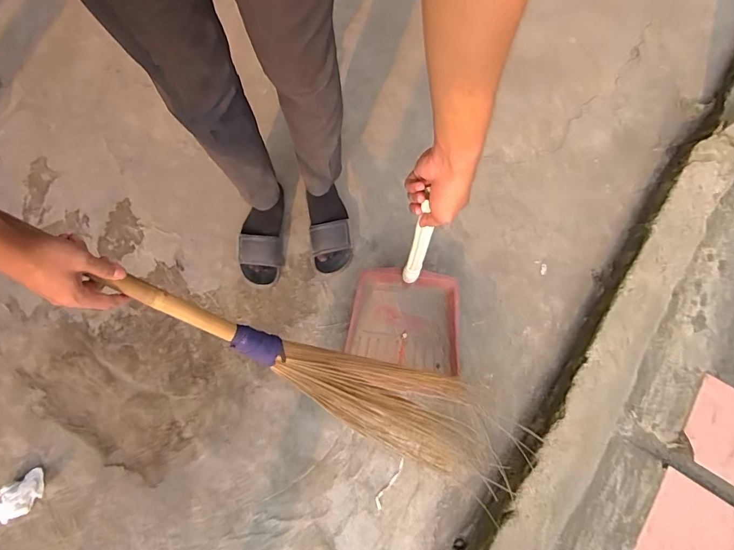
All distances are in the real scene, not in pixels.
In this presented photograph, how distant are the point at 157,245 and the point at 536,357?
97.7cm

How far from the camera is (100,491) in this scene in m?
0.872

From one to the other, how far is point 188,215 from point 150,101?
369mm

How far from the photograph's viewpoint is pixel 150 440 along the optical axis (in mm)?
919

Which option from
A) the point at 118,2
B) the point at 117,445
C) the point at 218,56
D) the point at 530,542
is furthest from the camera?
the point at 117,445

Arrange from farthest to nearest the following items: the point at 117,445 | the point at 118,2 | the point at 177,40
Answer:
the point at 117,445 > the point at 177,40 > the point at 118,2

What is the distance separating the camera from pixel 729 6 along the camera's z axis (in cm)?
129.9

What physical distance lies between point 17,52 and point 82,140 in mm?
397

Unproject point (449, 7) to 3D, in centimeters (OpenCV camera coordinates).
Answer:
(6.5, -21.3, 33.7)

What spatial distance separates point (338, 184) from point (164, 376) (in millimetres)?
648

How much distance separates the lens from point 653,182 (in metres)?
1.132

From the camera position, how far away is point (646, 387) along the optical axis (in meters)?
0.986

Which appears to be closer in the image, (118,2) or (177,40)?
(118,2)

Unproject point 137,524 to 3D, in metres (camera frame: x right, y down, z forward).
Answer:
(-0.502, 0.545, 0.872)

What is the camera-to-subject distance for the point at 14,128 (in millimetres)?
1120

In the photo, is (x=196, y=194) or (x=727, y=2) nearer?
(x=196, y=194)

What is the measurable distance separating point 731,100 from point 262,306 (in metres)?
1.336

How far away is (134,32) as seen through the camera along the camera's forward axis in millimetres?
502

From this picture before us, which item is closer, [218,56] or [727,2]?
[218,56]

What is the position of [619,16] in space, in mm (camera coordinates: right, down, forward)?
(756, -780, 1315)

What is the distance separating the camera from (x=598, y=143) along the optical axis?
1.178 metres

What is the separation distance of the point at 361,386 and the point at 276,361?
0.176m

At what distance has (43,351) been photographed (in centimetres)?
95.2
